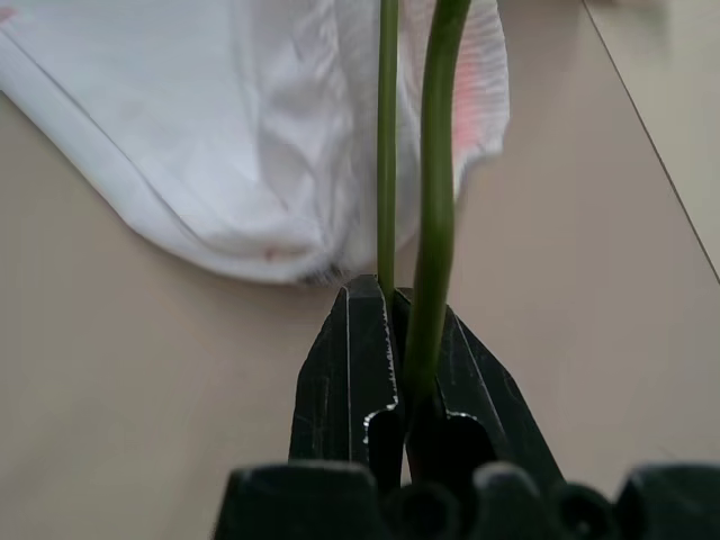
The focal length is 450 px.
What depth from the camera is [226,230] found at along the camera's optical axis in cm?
13.9

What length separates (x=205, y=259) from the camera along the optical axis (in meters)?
0.14

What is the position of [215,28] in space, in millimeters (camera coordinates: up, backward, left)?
(97, -182, 57)

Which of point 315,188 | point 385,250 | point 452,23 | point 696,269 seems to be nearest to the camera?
point 452,23

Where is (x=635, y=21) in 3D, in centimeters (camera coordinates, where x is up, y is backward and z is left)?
(15.1, -27.8, -17.4)

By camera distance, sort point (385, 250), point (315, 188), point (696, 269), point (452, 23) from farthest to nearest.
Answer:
point (696, 269) > point (315, 188) > point (385, 250) > point (452, 23)

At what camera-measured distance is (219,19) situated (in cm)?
18.4

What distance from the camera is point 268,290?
0.15m

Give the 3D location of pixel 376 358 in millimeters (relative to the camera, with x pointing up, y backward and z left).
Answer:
(-14, -66, -3)

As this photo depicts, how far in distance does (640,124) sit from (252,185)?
22.1 cm

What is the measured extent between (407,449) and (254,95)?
148 mm

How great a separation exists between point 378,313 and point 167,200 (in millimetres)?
101

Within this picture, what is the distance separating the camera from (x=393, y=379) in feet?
0.21

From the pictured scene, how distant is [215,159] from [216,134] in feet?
0.04

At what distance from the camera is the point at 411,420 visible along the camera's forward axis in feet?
0.22

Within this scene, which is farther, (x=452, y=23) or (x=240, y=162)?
(x=240, y=162)

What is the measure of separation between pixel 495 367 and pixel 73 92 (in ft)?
0.55

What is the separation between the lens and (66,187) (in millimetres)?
147

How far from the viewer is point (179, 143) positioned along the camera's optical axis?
158 mm

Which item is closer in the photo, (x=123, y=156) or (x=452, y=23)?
(x=452, y=23)

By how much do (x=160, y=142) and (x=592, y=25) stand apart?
0.840 feet

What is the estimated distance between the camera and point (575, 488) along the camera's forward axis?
2.08 inches

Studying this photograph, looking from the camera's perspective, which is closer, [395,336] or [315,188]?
[395,336]
